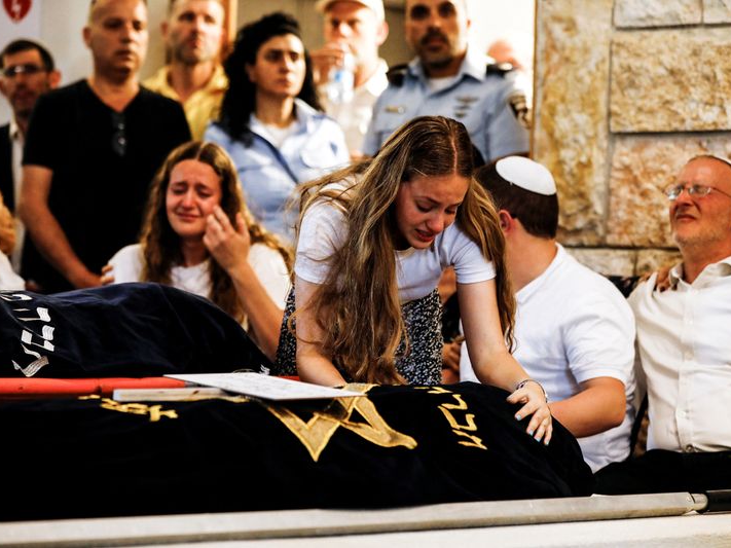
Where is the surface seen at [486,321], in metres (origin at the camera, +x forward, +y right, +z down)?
(4.53, 0.24, 0.09)

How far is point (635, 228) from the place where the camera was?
685cm

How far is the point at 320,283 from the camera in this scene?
14.4 feet

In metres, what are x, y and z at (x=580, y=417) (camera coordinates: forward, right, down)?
(4.91, 0.45, 0.30)

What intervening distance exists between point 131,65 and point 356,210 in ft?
12.2

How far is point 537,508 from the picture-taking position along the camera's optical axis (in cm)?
347

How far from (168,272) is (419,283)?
202 centimetres

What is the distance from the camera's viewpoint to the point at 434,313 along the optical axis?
486 cm

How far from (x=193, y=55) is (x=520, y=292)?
3685mm

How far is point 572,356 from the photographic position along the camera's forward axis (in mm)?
5295

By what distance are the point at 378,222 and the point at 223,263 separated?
2109 millimetres

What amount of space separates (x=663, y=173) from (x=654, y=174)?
0.03m

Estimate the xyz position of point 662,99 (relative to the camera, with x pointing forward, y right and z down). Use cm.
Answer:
(678, 87, -51)

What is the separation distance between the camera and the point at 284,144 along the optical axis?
7828 mm

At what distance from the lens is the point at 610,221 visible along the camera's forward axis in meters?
6.90

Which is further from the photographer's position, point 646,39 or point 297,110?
point 297,110

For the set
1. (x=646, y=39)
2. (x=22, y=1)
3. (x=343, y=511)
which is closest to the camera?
(x=343, y=511)

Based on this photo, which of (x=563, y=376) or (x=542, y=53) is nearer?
(x=563, y=376)

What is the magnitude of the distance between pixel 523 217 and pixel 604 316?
1.33ft

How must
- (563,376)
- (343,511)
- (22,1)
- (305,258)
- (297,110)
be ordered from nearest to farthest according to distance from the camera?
(343,511) → (305,258) → (563,376) → (297,110) → (22,1)

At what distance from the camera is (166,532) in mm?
2923

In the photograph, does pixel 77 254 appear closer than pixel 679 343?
No

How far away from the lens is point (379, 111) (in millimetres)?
7979
